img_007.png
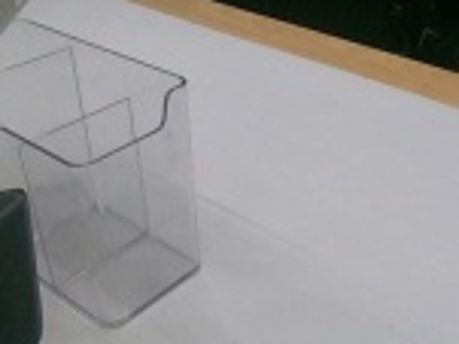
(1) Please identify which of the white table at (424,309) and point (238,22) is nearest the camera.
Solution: The white table at (424,309)
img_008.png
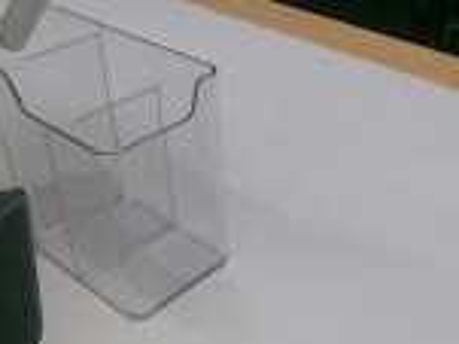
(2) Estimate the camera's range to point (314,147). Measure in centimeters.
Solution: 41.3 centimeters
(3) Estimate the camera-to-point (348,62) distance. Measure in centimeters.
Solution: 51.9 centimeters
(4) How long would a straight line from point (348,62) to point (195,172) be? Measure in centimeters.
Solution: 27.4 centimeters
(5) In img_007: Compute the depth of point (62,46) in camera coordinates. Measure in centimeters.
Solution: 33.3 centimeters
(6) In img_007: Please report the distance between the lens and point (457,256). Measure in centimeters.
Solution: 32.9 centimeters
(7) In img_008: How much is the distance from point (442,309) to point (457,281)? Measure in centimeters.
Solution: 2.1 centimeters
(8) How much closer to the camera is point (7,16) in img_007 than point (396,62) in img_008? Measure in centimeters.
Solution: 36.9 centimeters
